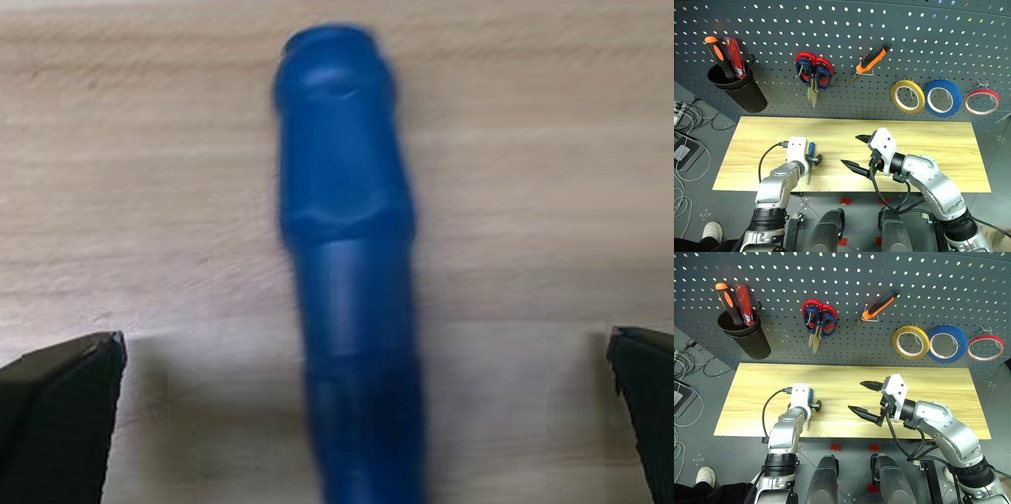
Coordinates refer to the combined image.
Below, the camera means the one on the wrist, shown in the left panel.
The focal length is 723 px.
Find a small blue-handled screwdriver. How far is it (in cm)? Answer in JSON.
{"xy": [354, 395], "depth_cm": 9.9}
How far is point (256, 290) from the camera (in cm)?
11.6
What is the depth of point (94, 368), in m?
0.089
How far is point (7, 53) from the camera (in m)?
0.126
